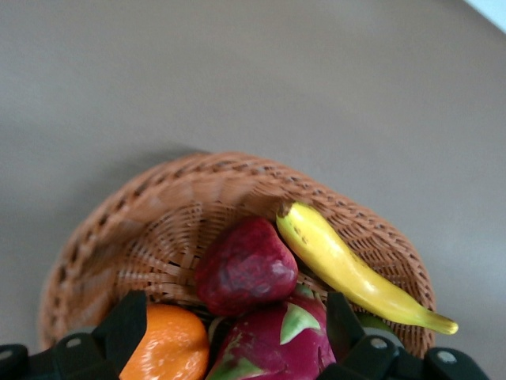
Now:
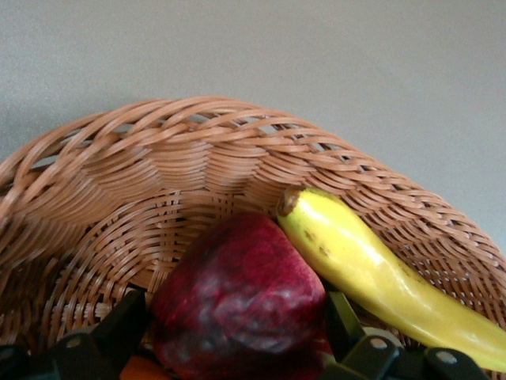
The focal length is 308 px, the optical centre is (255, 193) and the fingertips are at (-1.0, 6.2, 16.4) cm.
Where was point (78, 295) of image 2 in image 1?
[139, 267]
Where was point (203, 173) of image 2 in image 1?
[219, 193]
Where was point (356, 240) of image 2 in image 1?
[324, 234]
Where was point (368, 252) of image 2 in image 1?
[331, 243]
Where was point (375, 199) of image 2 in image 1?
[327, 210]
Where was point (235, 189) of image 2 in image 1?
[238, 202]
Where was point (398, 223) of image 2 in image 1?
[345, 226]
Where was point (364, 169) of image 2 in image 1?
[319, 191]
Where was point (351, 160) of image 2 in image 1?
[310, 187]
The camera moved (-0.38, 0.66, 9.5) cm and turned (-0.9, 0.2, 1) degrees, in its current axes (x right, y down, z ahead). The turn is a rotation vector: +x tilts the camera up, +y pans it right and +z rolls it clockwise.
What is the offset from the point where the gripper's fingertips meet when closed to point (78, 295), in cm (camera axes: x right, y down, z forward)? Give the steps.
Match in image 1: (139, 267)
Lens distortion: small
With the camera's turn undone = (139, 267) rotated by (0.9, -0.2, -1) degrees = (139, 264)
Disparity in x = 139 - 78 = 61 px
Pixels from centre = 139 - 255 = -116 px
Depth = (focal length · move right - pixels from centre · move ahead) / disparity = (308 · (-0.38) - (-116) · 9.5) / 61 = (-117.04 - (-1102)) / 61 = 984.96 / 61 = 16.1 cm
Right of the camera ≈ -9.4 cm
Down from the camera ≈ 5.4 cm
From the fingertips = (right, down, depth) - fingertips = (-9.4, 5.4, 16.1) - (-1.0, 6.2, 16.4) = (-8.4, -0.8, -0.3) cm
Between the fingers? no
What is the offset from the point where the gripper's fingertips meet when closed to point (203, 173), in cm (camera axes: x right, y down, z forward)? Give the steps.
Match in image 1: (219, 193)
Lens distortion: small
With the camera's turn undone = (219, 193) rotated by (0.9, -0.2, -1) degrees = (218, 189)
Disparity in y = 189 - 173 = 16 px
Pixels from centre = 189 - 193 = -4 px
Depth = (focal length · move down - pixels from centre · move ahead) / disparity = (308 · 0.66 - (-4) · 9.5) / 16 = (203.28 - (-38)) / 16 = 241.28 / 16 = 15.1 cm
Right of the camera = (x - centre x) · depth / focal length = (203 - 255) · 15.1 / 308 = -2.5 cm
Down from the camera = (y - centre y) · depth / focal length = (173 - 193) · 15.1 / 308 = -1.0 cm
From the fingertips = (right, down, depth) - fingertips = (-2.5, -1.0, 15.1) - (-1.0, 6.2, 16.4) = (-1.5, -7.2, -1.3) cm
Between the fingers? no
